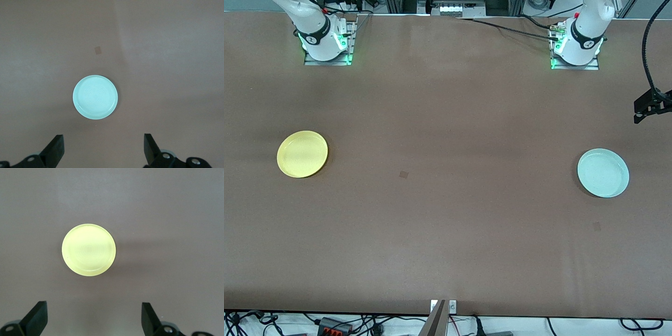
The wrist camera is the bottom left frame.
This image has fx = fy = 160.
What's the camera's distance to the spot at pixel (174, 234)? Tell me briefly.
0.566 metres from the camera.
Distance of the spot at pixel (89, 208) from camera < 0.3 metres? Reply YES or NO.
NO.
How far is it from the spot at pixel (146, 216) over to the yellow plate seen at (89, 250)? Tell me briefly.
About 0.229 metres, straight-line.
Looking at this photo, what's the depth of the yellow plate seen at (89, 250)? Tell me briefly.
0.563 metres, roughly.
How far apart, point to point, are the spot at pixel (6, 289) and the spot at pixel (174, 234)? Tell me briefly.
My estimate is 0.651 metres.
